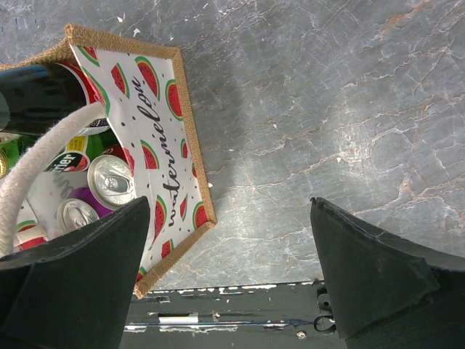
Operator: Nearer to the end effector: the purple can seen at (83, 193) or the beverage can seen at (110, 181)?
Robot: beverage can
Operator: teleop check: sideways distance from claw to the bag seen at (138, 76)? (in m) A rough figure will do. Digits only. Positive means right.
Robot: -0.09
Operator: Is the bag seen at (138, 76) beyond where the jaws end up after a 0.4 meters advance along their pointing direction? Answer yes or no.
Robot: no
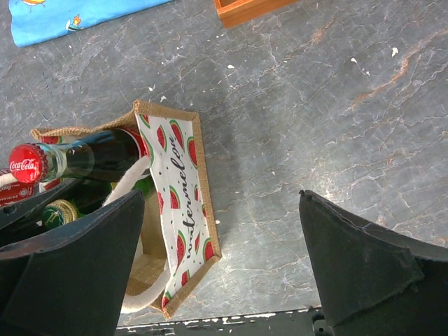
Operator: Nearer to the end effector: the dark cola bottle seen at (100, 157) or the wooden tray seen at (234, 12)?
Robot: dark cola bottle
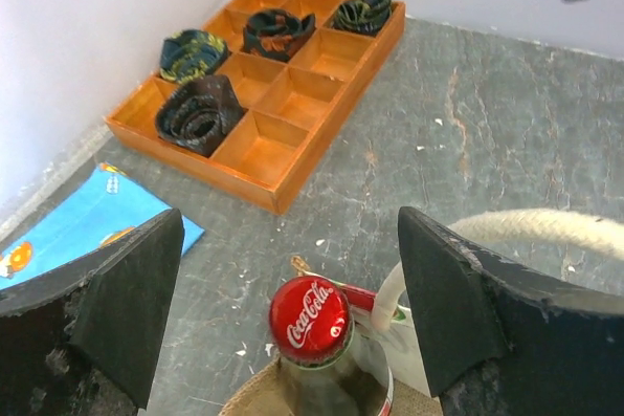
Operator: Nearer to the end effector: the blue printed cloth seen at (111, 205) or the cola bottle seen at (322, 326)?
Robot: cola bottle
